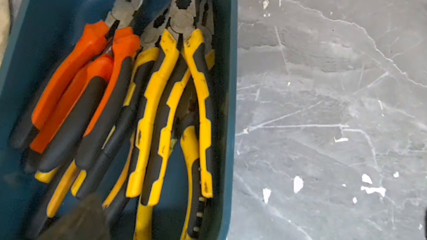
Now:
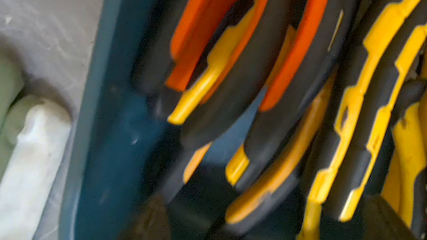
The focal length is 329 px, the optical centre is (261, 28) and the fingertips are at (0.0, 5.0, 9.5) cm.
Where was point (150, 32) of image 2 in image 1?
[20, 116]
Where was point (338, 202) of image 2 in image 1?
[147, 191]
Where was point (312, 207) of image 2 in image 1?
[140, 212]
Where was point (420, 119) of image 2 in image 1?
[194, 133]
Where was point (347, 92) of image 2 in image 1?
[139, 123]
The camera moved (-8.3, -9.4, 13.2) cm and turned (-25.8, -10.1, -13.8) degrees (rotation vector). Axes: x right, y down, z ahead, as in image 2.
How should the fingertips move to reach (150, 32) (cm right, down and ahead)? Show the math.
Match in image 1: (20, 116)
Lens distortion: small
Corrected for the turn = (20, 116) rotated by (25.8, 10.1, 13.8) degrees = (101, -84)
Disparity in y = -84 − 32 = -116 px
Pixels from centre = -84 − 28 = -112 px
Depth = (focal length × move down − pixels from centre × move ahead) ÷ disparity = (329 × (-9.4) − (-112) × 13.2) ÷ (-116) = (-3092.6 − (-1478.4)) ÷ (-116) = -1614.2 ÷ (-116) = 13.9 cm
Right of the camera = (x − centre x) × depth ÷ focal length = (150 − 261) × 13.9 ÷ 329 = -4.7 cm
Down from the camera = (y − centre y) × depth ÷ focal length = (32 − 28) × 13.9 ÷ 329 = 0.2 cm
From the fingertips = (right, down, depth) − fingertips = (-4.7, 0.2, 13.9) − (0.0, 5.0, 9.5) = (-4.7, -4.8, 4.4) cm
Would closing now pinch that exact spot? no
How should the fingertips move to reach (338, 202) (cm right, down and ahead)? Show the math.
Match in image 1: (147, 191)
Lens distortion: small
Corrected for the turn = (147, 191) rotated by (25.8, 10.1, 13.8) degrees = (202, 8)
Disparity in y = 8 − 202 = -194 px
Pixels from centre = 8 − 28 = -20 px
Depth = (focal length × move down − pixels from centre × move ahead) ÷ disparity = (329 × (-9.4) − (-20) × 13.2) ÷ (-194) = (-3092.6 − (-264)) ÷ (-194) = -2828.6 ÷ (-194) = 14.6 cm
Right of the camera ≈ 3.4 cm
Down from the camera ≈ 7.3 cm
From the fingertips = (right, down, depth) − fingertips = (3.4, 7.3, 14.6) − (0.0, 5.0, 9.5) = (3.4, 2.3, 5.1) cm
Would closing now pinch that exact spot? no
